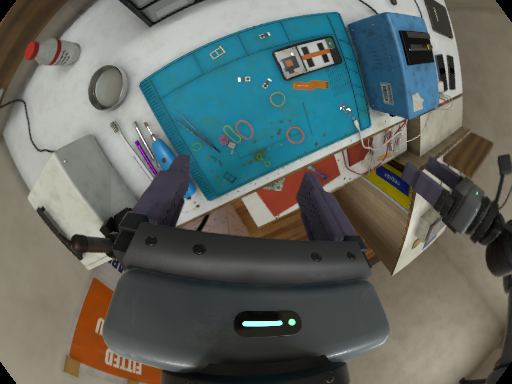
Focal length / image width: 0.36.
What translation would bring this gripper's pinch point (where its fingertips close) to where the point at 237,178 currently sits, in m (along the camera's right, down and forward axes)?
(-0.032, -0.017, 0.247)

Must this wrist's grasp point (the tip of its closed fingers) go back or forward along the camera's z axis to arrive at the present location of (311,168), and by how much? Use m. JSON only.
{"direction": "forward", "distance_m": 0.327}

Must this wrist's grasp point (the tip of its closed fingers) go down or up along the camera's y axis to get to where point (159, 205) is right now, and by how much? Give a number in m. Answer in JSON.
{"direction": "down", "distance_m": 0.019}

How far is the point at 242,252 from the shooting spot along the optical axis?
0.202ft

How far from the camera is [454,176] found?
0.184 m

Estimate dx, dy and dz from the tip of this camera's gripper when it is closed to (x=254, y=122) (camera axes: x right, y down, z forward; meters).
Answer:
(0.005, -0.125, 0.194)

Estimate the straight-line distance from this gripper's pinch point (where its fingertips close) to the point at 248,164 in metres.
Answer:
0.241

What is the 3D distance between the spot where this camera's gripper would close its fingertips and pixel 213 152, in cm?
23.3

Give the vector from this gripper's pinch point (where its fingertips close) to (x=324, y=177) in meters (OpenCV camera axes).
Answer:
(0.200, -0.028, 0.340)

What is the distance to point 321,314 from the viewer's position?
45 mm

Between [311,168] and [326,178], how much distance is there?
0.187ft

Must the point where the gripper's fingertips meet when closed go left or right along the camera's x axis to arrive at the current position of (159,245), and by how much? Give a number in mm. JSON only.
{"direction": "left", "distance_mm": 25}

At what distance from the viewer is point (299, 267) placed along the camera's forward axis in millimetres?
60

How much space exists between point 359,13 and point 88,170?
0.680 m

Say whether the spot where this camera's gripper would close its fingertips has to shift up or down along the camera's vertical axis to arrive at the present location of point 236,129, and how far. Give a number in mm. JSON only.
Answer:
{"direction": "up", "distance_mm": 110}

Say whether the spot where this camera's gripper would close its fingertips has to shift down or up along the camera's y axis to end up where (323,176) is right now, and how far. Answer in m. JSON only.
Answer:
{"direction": "up", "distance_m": 0.032}

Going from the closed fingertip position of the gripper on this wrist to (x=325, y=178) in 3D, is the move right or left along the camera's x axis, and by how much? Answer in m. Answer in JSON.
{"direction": "right", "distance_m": 0.203}

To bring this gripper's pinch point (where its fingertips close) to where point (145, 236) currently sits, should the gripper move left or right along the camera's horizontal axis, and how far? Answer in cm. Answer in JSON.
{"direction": "left", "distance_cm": 3.2}

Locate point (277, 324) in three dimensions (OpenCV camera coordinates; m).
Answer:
(0.006, 0.036, 0.041)
